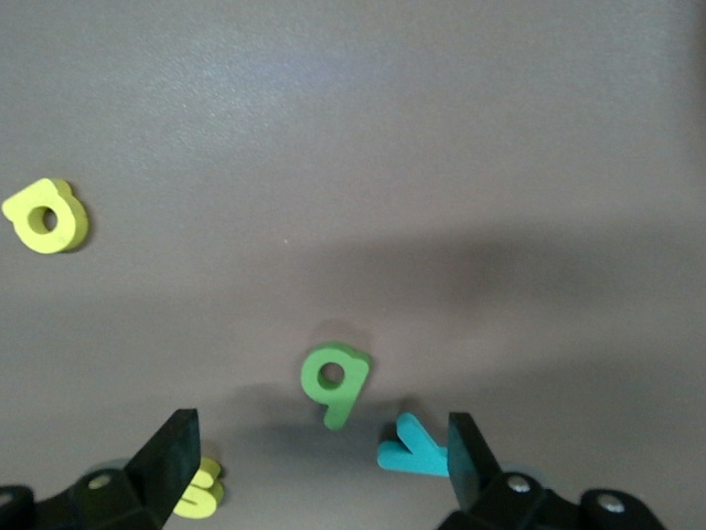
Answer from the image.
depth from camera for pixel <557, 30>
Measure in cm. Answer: Around 14.4 cm.
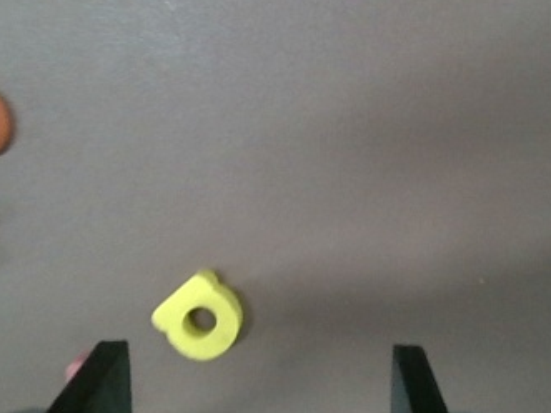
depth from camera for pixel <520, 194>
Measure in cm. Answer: Around 19.7 cm.
